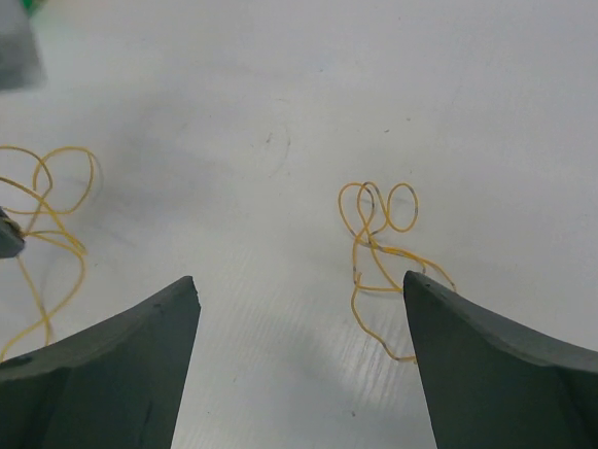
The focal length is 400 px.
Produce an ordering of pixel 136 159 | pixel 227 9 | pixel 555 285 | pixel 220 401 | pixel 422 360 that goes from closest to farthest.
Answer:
1. pixel 422 360
2. pixel 555 285
3. pixel 220 401
4. pixel 136 159
5. pixel 227 9

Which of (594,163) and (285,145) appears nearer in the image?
(594,163)

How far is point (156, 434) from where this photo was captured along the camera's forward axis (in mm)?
105

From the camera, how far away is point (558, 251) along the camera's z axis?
21.6 cm

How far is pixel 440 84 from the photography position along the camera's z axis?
27.6 cm

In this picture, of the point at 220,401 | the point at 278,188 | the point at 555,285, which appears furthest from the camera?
the point at 278,188

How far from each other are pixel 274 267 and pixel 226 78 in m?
0.169

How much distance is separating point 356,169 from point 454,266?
0.089 m

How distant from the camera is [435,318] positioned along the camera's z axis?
11.4cm

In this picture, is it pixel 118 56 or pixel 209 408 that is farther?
pixel 118 56

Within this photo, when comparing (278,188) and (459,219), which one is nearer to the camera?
(459,219)

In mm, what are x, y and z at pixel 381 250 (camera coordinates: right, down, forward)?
(50, 16, 243)

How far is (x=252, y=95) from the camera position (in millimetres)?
317

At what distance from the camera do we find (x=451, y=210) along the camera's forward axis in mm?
241

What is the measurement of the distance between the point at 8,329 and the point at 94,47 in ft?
0.880

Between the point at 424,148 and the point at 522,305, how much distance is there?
0.112 metres

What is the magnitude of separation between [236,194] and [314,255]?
76mm

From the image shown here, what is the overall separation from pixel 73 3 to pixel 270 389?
447mm

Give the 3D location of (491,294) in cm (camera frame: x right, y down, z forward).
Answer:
(10.6, 3.8, 21.7)

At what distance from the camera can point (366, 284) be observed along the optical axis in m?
0.238

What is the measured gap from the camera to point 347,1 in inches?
12.94

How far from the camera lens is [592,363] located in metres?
0.066

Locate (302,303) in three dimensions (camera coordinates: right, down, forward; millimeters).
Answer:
(2, 48, 244)
